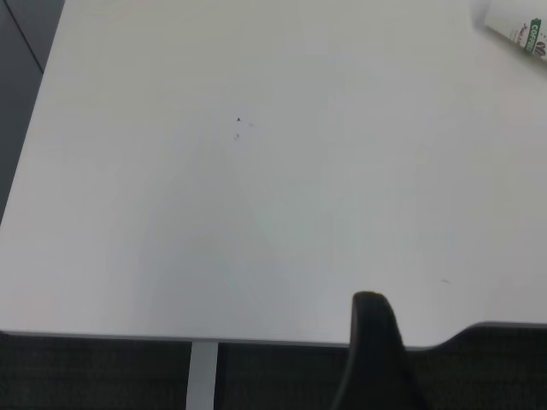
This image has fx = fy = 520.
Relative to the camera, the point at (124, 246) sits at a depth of 50.0cm.
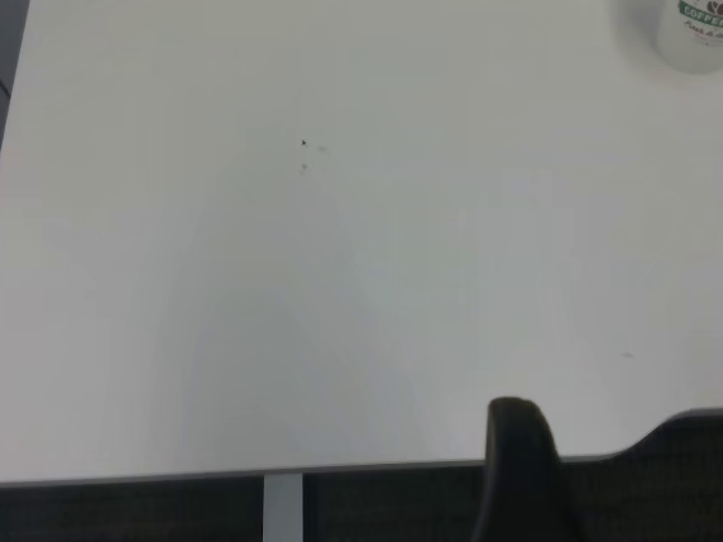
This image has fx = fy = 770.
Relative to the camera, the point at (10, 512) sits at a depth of 137.5cm.
